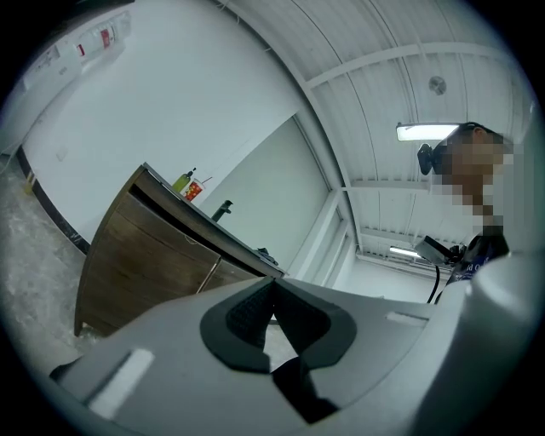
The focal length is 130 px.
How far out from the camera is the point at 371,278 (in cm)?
398.8

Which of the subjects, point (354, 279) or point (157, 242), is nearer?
point (157, 242)

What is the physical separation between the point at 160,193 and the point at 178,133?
83.9 centimetres

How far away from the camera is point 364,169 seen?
7.526 ft

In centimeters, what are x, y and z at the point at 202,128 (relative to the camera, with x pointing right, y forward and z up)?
(-59.8, 88.3, 74.5)

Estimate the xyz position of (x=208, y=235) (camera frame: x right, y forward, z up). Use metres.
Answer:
(-0.233, 0.431, -0.071)

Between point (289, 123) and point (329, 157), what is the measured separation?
1.042 metres

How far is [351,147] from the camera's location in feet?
6.830

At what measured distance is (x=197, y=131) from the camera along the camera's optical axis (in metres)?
0.863

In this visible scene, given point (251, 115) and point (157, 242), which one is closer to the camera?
point (157, 242)

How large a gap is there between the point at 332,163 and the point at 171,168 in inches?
102.65

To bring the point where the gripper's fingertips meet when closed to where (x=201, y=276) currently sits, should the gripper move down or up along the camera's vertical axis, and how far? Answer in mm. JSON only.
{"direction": "down", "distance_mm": 177}

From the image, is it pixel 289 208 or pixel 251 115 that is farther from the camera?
pixel 289 208

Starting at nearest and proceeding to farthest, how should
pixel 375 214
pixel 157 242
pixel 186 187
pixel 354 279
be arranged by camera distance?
1. pixel 157 242
2. pixel 186 187
3. pixel 375 214
4. pixel 354 279

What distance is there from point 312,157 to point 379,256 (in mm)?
4785

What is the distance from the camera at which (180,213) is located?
366 millimetres

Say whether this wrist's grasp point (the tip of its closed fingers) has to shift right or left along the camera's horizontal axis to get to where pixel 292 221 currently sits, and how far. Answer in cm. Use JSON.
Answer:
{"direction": "right", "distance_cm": 30.8}

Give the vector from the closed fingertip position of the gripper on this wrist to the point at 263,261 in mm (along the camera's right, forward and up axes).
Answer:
(-54, 507, -176)

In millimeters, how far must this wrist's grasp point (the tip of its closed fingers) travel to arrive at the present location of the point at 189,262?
431

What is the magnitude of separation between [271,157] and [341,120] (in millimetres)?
1493

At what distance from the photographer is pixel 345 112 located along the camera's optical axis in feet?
5.308

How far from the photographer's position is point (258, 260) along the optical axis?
592 millimetres

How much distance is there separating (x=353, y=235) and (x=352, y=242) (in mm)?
242

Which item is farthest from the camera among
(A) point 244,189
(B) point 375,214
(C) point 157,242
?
(B) point 375,214

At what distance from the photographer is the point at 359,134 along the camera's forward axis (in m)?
1.775

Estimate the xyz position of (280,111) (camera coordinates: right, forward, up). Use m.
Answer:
(0.100, 1.402, 1.370)

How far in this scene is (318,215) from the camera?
2.549 m
